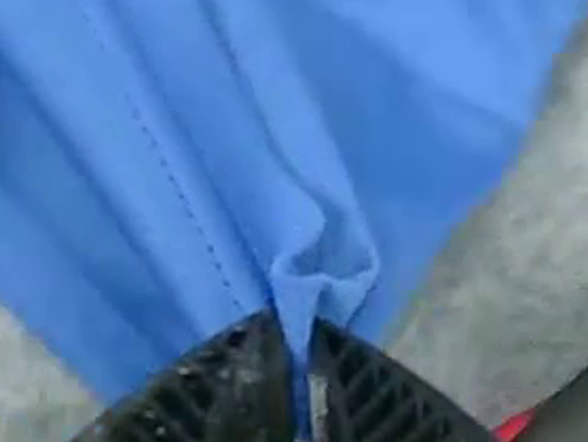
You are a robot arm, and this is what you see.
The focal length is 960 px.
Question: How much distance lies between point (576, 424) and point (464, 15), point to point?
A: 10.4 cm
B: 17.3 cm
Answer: A: 10.4 cm

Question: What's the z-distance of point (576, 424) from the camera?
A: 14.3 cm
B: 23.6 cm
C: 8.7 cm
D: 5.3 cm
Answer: B: 23.6 cm

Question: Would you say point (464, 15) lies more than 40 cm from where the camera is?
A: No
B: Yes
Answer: A: No

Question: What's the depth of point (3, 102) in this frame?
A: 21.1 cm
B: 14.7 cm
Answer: A: 21.1 cm

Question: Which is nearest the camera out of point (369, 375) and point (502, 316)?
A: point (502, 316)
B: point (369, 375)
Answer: B: point (369, 375)

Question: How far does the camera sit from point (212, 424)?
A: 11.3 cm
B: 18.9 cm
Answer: A: 11.3 cm

